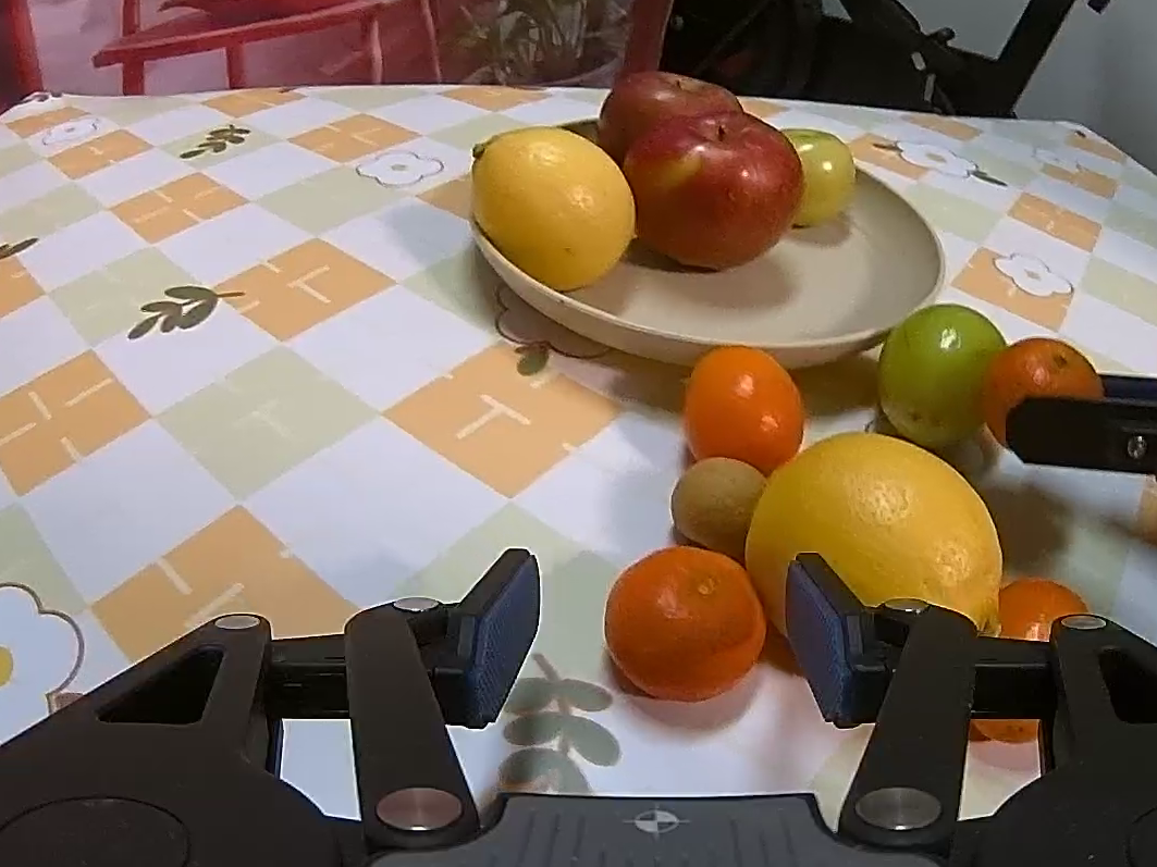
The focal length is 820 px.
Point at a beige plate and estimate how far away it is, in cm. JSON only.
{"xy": [823, 297], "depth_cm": 32.4}
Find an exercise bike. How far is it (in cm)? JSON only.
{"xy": [750, 22], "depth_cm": 131.7}
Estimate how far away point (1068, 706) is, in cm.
7.2
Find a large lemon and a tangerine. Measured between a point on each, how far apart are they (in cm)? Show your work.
Large lemon: at (901, 528), depth ≈ 16.5 cm
Tangerine: at (684, 621), depth ≈ 16.5 cm
Gap across the image ≈ 5.0 cm
Depth gap = 16.5 - 16.5 = 0.0 cm
Straight-line distance = √(gap across the image² + depth gap²) = √(5.0² + 0.0²) = 5.0 cm
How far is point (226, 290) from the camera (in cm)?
28.7
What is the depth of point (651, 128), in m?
0.305
